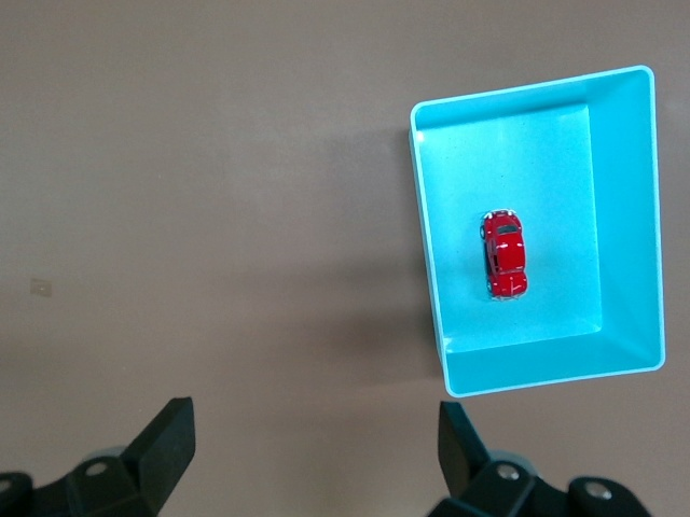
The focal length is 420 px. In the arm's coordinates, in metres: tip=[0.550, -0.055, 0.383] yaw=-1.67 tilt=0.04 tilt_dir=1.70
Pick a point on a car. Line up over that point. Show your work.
Car: at (501, 226)
Where the gripper would land: (347, 268)
Error right in the picture ≈ 0.187 m
Error up in the picture ≈ 0.055 m
Picture right, in the arm's axes = (cos(yaw), sin(yaw)) = (cos(-1.67), sin(-1.67)) = (-0.099, -0.995)
Picture up, in the arm's axes = (-sin(yaw), cos(yaw)) = (0.995, -0.099)
Move = error right × picture right + error up × picture up = 0.187 × (-0.099, -0.995) + 0.055 × (0.995, -0.099) = (0.036, -0.192) m
Goal = tip + move = (0.550, -0.055) + (0.036, -0.192) = (0.586, -0.247) m
Length of the move = √(0.036² + (-0.192)²) = 0.195 m
Already lined up (within 0.02 m)? 0.195 ≥ 0.02, so no
